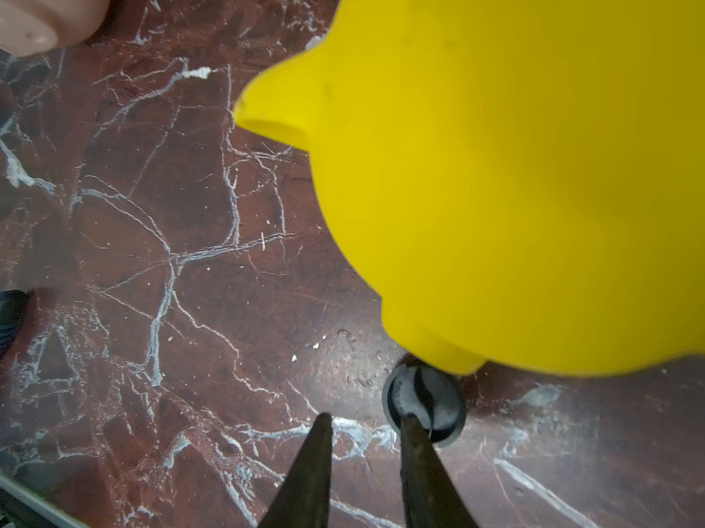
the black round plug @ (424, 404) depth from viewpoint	5.2 in
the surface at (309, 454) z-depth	3.0 in
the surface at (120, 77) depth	7.8 in
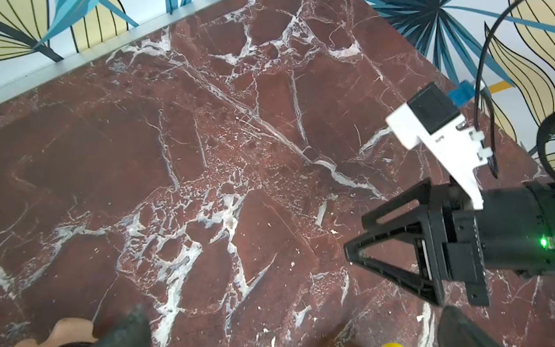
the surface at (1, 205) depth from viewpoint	12.4 in
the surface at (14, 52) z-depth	14.0 in
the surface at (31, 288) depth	11.7 in
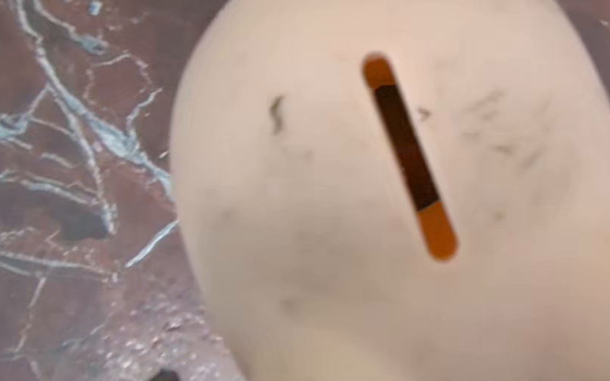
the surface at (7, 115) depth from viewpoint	7.6 in
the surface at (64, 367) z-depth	7.9 in
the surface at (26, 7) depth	7.4 in
